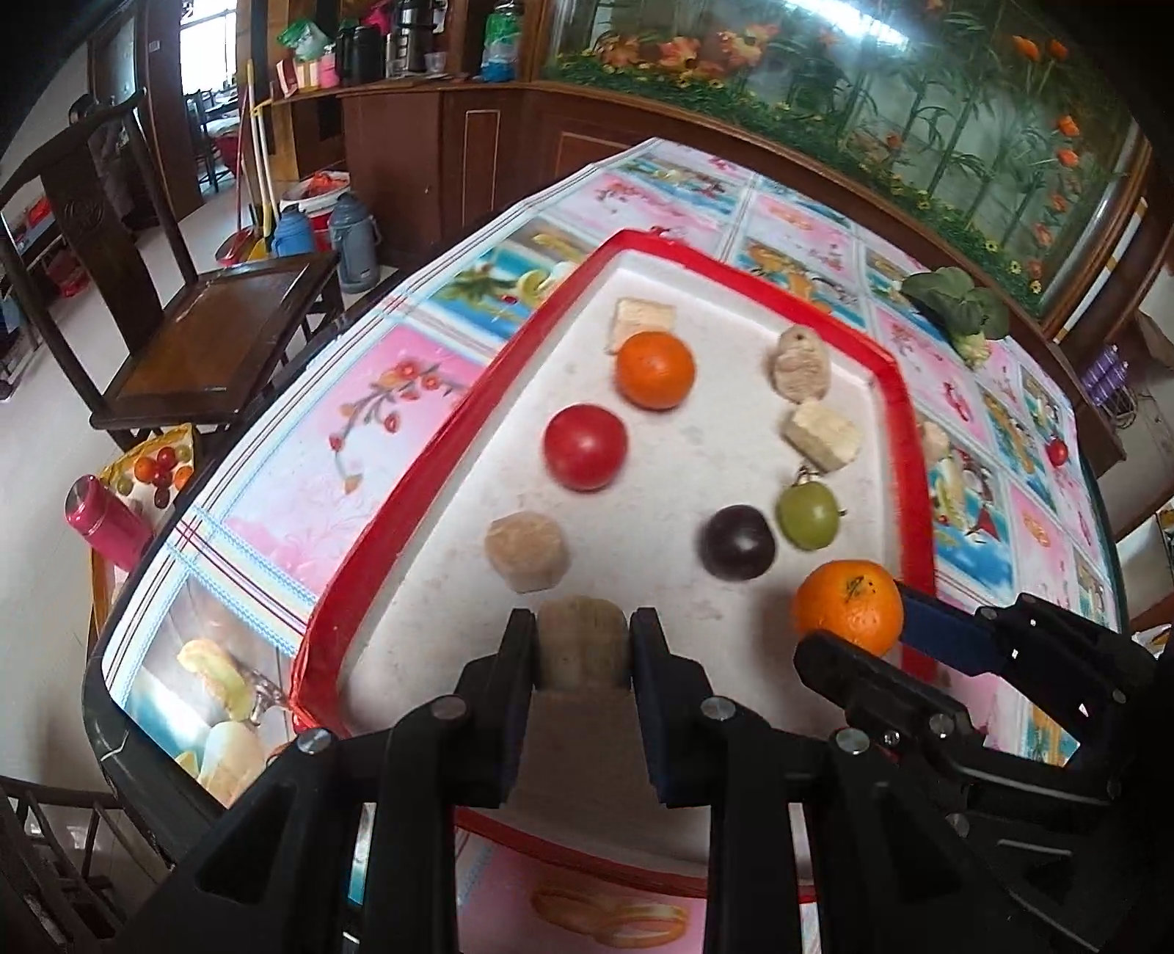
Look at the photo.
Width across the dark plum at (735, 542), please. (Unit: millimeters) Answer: 28 mm.
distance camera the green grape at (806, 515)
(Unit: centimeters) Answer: 16.1 cm.
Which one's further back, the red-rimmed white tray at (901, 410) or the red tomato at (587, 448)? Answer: The red-rimmed white tray.
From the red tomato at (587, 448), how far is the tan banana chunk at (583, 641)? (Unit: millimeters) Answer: 72 mm.
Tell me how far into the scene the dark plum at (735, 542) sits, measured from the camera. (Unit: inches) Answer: 5.8 in.
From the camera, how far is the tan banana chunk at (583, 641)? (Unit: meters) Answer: 0.102 m.
